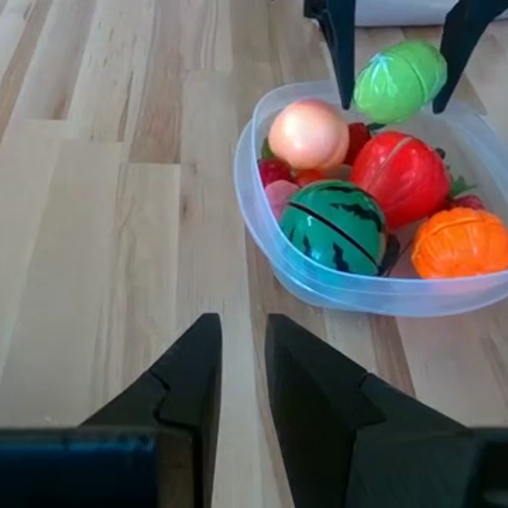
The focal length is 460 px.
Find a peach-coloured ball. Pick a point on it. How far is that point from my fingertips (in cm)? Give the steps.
Where the fingertips would meet: pixel (252, 338), depth ≈ 11.0 cm
Peach-coloured ball: pixel (308, 133), depth ≈ 28.8 cm
Ahead = object depth − fingertip depth = 28.8 − 11.0 = 17.8 cm
Right of the fingertips ≈ 5.2 cm
Down from the fingertips ≈ -9.8 cm
Distance = √(ahead² + right² + down²) = √(17.8² + 5.2² + (-9.8)²) = 21.0 cm
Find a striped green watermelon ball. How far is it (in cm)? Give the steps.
Pixel: (333, 219)
Opposite edges: (283, 209), (384, 238)
Span in the image = √((384 − 283)² + (238 − 209)²) = 105 px
Real span ≈ 5.7 cm
Distance from the camera = focal length × real span ÷ span in the image = 460 × 5.7 ÷ 105 = 25.0 cm
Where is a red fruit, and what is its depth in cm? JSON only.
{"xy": [273, 168], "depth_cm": 29.8}
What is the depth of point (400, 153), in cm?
26.0
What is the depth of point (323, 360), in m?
0.08
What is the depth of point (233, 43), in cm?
42.8
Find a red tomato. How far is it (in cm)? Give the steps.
Pixel: (398, 171)
Opposite edges: (372, 138), (431, 213)
Span in the image = √((431 − 372)² + (213 − 138)²) = 95 px
Real span ≈ 5.6 cm
Distance from the camera = focal length × real span ÷ span in the image = 460 × 5.6 ÷ 95 = 27.1 cm
